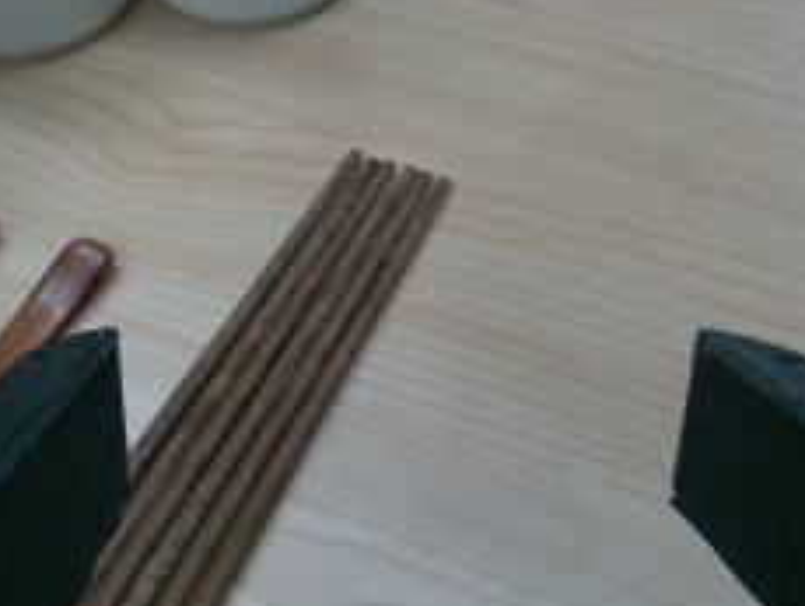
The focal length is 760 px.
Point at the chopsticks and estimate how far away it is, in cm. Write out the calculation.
Position in the image: (295, 359)
Edges: (149, 432), (268, 519)
Apparent size = √((268 - 149)² + (519 - 432)²) = 147 px
Real size ≈ 3.6 cm
Depth = focal length · real size / apparent size = 760 · 3.6 / 147 = 18.6 cm
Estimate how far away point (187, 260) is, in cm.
21.9
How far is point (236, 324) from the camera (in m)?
0.201
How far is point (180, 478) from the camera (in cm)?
17.6
